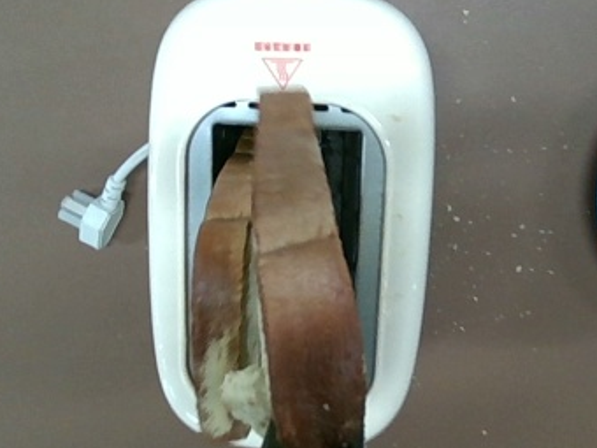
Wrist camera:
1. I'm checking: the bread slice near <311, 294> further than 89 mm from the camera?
Yes.
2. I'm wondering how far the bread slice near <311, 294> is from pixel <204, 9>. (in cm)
About 18.9 cm.
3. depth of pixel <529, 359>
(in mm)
About 478 mm.
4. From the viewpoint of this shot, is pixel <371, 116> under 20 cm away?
No.
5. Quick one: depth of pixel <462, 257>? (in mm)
About 465 mm.
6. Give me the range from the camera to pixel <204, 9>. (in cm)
About 28.7 cm.
